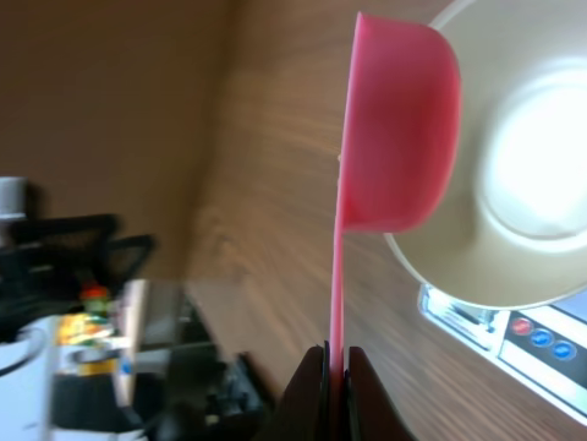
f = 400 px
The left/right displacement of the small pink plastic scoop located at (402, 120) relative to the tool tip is 1.8 centimetres to the right.
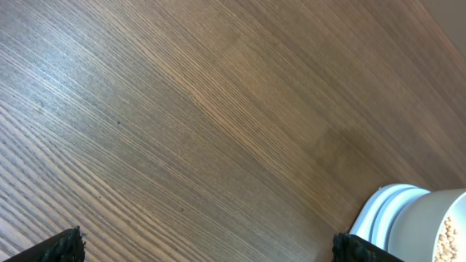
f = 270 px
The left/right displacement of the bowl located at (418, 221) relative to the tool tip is 22.1 centimetres to the right.
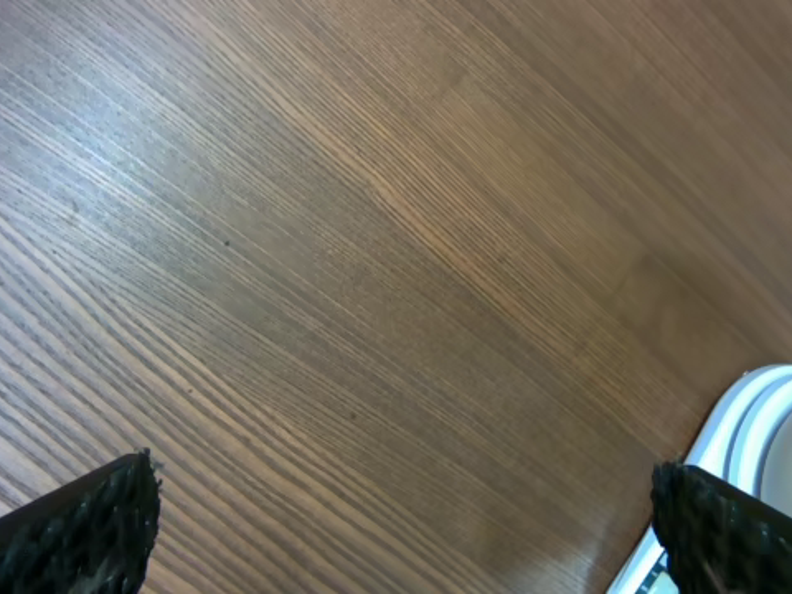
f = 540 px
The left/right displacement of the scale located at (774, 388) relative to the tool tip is 22.9 centimetres to the right.
